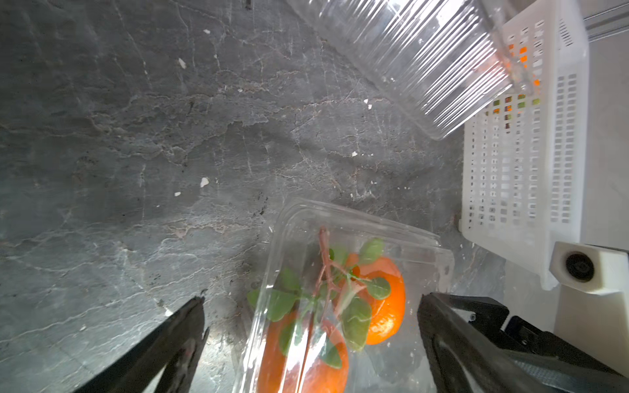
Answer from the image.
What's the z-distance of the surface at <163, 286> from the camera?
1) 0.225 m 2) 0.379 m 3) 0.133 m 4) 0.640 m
3
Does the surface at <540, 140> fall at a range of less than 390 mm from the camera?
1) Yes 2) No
1
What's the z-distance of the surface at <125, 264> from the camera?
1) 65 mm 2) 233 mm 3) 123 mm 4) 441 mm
3
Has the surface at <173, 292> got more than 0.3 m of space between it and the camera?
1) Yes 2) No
2
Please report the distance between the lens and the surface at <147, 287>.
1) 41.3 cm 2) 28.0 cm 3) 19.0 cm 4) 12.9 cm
4
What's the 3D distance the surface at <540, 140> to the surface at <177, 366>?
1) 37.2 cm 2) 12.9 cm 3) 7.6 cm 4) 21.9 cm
1
